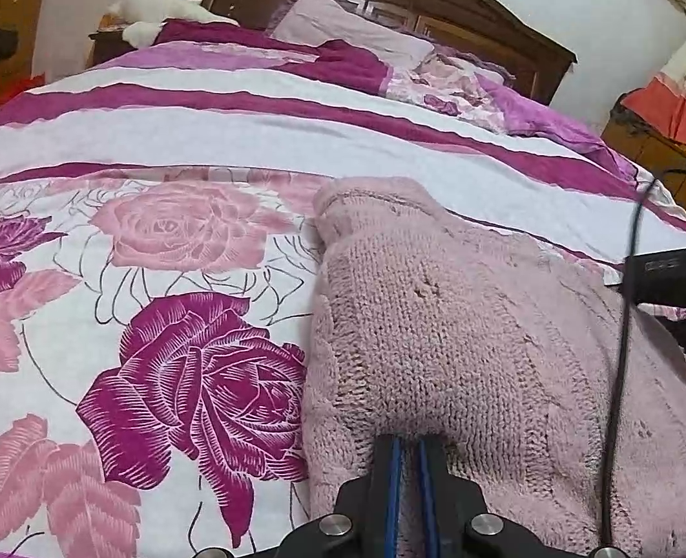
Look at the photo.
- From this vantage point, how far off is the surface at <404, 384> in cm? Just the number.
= 11.2
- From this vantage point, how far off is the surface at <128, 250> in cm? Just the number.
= 18.9
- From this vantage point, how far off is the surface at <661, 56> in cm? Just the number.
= 166.2
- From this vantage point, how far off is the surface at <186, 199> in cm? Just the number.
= 24.4
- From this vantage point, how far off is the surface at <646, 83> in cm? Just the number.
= 179.8
